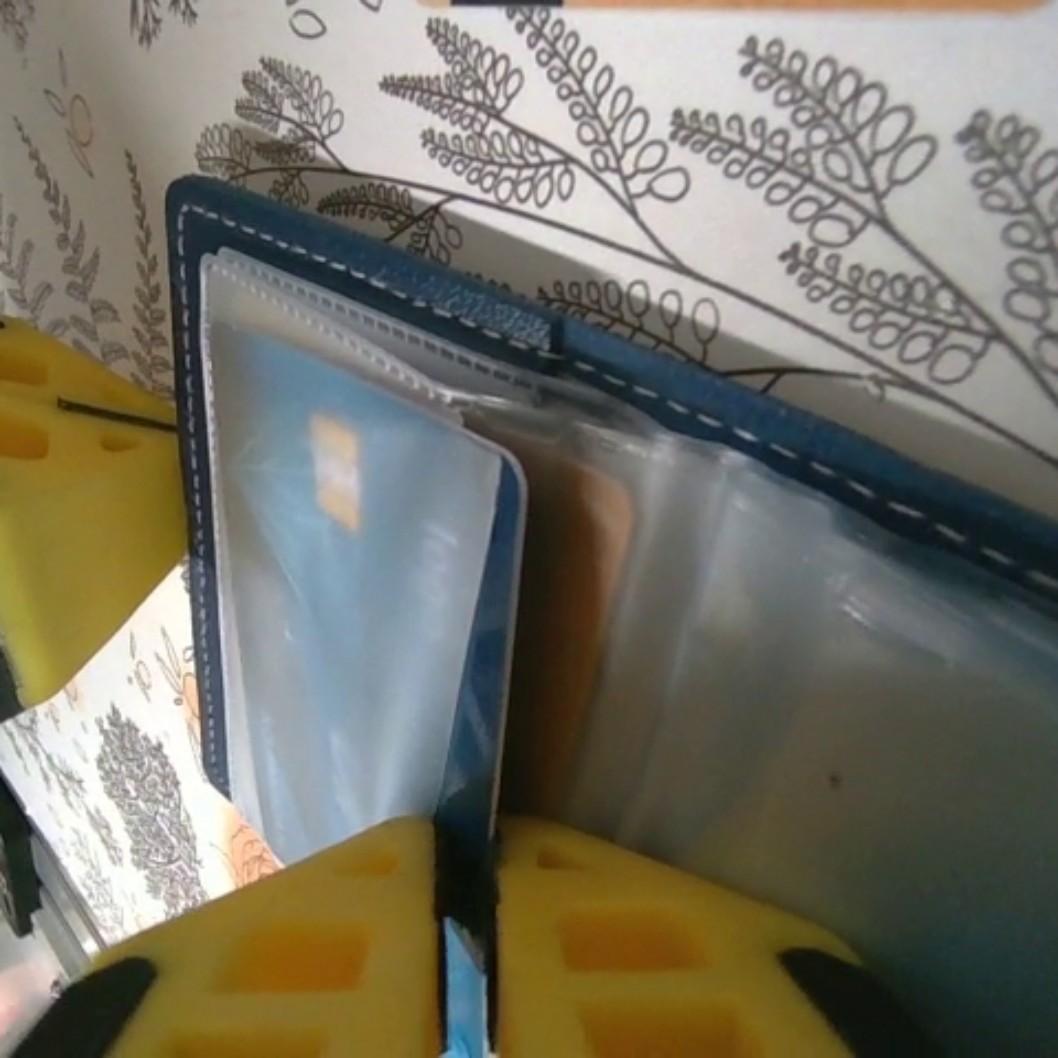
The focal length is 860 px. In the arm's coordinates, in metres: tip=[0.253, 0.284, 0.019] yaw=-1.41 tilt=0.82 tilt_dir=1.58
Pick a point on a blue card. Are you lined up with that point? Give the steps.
Blue card: pixel (382, 640)
Spot straight below the gripper: (480, 845)
Error right in the image: about -0.009 m
Error up in the image: about 0.024 m
Image right, in the arm's axes = (cos(yaw), sin(yaw)) = (cos(-1.41), sin(-1.41)) = (0.160, -0.987)
Image up, in the arm's axes = (-sin(yaw), cos(yaw)) = (0.987, 0.160)
Move = error right * image right + error up * image up = -0.009 * (0.160, -0.987) + 0.024 * (0.987, 0.160) = (0.022, 0.013) m
Goal = tip + move = (0.253, 0.284) + (0.022, 0.013) = (0.275, 0.297) m
Length of the move = sqrt(0.022^2 + 0.013^2) = 0.026 m
Lined up (within 0.02 m)? 0.026 >= 0.02, so no
